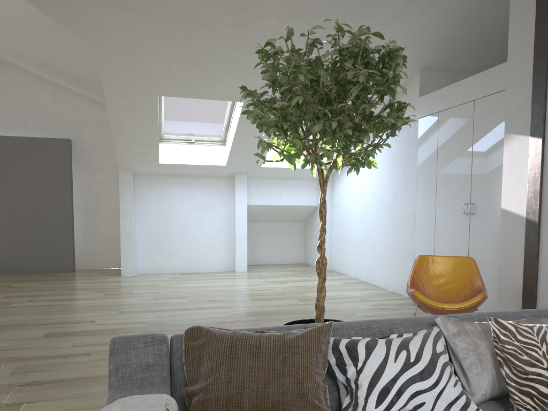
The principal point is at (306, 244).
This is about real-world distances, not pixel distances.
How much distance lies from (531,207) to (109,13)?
418 cm

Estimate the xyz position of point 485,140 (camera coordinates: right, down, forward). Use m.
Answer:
(1.75, -1.02, 4.64)

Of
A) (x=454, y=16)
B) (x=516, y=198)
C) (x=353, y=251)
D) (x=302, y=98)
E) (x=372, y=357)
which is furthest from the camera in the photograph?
(x=353, y=251)

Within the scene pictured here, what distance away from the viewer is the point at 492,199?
179 inches

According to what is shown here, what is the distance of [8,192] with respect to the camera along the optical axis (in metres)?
7.72

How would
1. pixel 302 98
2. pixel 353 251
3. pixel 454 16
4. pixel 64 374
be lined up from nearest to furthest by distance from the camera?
pixel 302 98, pixel 64 374, pixel 454 16, pixel 353 251

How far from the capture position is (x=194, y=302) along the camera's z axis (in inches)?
224

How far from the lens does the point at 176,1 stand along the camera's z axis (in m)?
4.44

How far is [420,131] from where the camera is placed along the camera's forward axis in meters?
5.80

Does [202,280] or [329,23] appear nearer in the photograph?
[329,23]

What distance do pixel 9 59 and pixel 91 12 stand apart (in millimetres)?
3989

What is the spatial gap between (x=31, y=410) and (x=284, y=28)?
13.4 feet

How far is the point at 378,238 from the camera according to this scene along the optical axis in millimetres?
6934

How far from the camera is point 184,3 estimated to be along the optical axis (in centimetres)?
446

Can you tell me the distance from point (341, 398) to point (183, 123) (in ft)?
20.5

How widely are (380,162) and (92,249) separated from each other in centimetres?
530

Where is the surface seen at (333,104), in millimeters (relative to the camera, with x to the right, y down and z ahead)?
(118, -635, 2141)

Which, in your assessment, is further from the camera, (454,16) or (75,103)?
(75,103)

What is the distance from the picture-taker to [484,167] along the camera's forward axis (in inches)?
184

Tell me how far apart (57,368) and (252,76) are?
382cm

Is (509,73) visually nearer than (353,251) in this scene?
Yes

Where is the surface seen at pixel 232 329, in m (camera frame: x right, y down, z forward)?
(-0.28, 0.32, 1.76)

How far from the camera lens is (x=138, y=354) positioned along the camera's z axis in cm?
167
